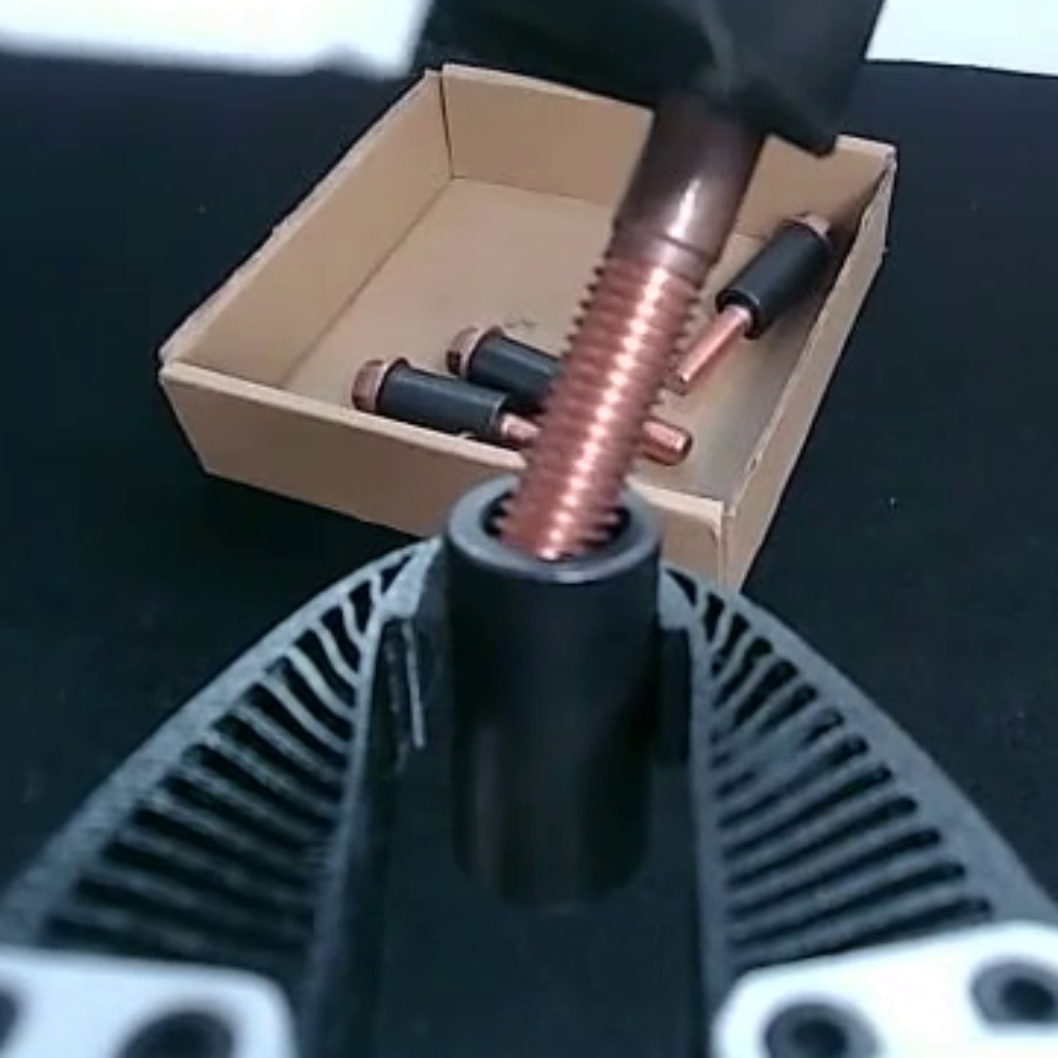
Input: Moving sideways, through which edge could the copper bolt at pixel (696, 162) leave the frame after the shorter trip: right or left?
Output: Right.
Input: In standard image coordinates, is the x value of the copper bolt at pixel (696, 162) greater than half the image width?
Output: Yes.
